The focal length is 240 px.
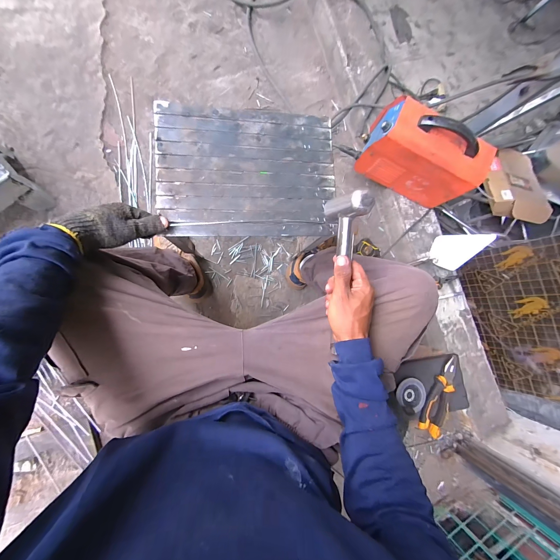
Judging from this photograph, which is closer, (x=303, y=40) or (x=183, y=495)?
(x=183, y=495)

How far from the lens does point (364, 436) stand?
0.31 meters

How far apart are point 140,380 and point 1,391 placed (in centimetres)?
16.4

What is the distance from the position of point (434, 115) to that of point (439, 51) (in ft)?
4.44

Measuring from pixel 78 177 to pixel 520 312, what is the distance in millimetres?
1550

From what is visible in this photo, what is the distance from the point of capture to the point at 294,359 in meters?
0.40

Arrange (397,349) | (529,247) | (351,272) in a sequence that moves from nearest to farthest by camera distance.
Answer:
(351,272)
(397,349)
(529,247)

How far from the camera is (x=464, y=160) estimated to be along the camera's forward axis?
2.162ft

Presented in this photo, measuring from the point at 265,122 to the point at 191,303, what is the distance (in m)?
0.57

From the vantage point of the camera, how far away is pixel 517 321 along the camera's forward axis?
82.3cm

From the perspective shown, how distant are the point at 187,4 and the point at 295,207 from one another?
3.344ft

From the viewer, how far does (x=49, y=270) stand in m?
0.27

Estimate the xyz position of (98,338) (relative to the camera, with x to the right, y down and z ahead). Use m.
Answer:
(-0.258, 0.083, 0.336)

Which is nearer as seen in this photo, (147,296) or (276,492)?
(276,492)

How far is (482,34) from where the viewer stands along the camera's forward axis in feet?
4.77

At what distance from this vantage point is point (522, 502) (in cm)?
66.9

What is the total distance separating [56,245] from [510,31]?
2551 mm

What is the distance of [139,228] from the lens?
0.39 metres

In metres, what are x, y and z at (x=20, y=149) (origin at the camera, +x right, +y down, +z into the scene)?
(-0.821, -0.413, 0.751)

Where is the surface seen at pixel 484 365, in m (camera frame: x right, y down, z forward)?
(0.751, 0.313, 0.870)

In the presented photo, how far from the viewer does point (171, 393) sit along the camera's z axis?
0.36 meters

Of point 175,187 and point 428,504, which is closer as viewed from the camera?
point 428,504

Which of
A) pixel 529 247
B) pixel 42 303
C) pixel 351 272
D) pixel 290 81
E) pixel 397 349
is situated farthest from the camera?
pixel 290 81
